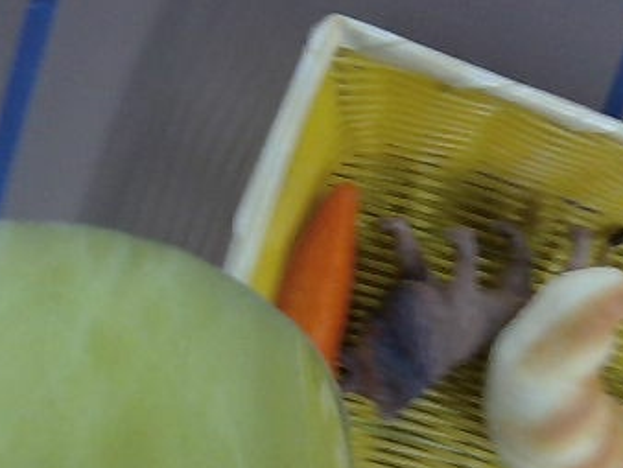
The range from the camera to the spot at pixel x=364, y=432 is 37.1 cm.
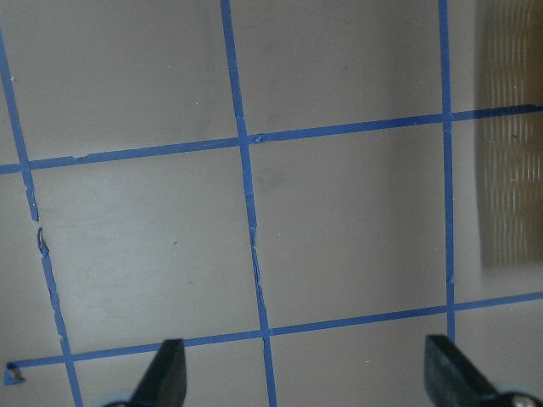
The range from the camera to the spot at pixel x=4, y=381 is 48.7 cm.
